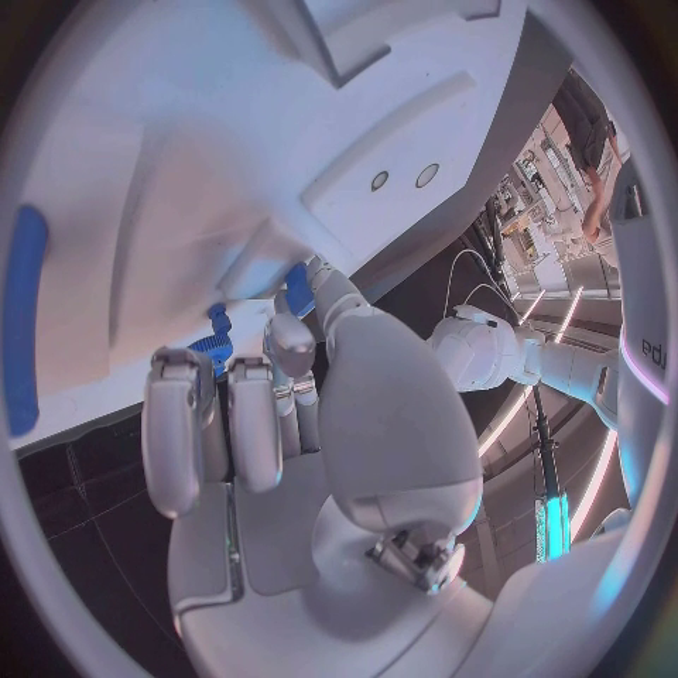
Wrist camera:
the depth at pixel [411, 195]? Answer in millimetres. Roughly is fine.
About 129 millimetres
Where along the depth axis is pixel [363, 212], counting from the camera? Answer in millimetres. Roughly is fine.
About 117 millimetres
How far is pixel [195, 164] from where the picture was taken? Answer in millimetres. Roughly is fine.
About 43 millimetres
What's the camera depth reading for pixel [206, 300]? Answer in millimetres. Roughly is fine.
About 107 millimetres
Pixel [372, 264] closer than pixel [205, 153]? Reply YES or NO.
NO
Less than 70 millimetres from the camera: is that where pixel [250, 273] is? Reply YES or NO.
NO
